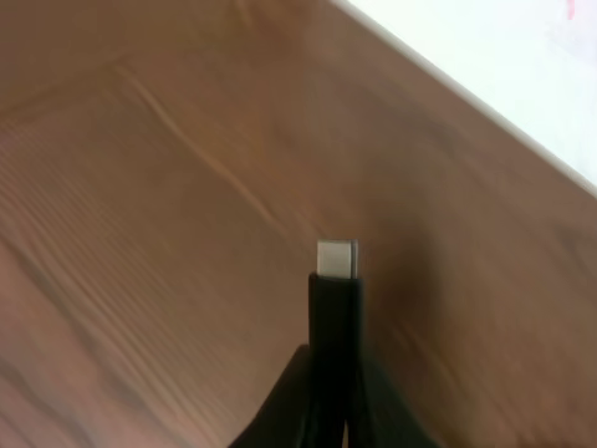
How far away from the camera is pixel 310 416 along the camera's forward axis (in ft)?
0.237

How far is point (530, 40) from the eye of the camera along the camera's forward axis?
1.503ft

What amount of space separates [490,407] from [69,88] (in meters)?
0.564

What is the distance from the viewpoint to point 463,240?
45.2 cm

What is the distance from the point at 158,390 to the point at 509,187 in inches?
18.04

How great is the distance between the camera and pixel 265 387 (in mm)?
355

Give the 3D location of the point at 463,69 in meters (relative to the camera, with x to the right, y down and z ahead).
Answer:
(0.229, -0.216, 0.541)

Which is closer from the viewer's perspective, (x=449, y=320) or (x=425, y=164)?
(x=449, y=320)

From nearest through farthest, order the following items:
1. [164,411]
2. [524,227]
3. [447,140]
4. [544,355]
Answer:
[164,411] < [544,355] < [524,227] < [447,140]

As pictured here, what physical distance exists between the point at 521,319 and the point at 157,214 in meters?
0.399

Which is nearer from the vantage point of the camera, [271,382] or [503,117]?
[271,382]

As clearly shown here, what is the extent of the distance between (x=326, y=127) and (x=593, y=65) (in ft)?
1.041

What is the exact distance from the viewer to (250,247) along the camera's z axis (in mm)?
419

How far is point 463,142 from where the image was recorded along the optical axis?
531mm

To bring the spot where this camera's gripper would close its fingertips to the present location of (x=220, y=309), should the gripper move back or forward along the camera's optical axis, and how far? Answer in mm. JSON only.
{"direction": "forward", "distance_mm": 290}

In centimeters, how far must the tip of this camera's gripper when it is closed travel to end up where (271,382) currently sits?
28.5

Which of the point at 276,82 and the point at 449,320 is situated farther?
the point at 276,82

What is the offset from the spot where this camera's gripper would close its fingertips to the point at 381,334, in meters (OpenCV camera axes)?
(0.072, 0.074, 0.294)

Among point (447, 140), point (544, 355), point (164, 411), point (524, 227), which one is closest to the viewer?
point (164, 411)

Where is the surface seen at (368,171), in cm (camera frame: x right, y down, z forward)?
(8.6, -6.4, 48.6)

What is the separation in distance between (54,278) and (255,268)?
17.8 cm

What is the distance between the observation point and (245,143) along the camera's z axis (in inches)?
19.09

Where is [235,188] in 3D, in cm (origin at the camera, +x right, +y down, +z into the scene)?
(-6.8, -3.9, 45.2)

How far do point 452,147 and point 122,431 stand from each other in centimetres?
47.5

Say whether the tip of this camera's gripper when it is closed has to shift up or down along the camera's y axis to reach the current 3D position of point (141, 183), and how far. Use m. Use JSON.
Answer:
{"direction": "up", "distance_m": 0.076}

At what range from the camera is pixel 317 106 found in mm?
529

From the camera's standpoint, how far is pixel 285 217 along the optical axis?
44.1 centimetres
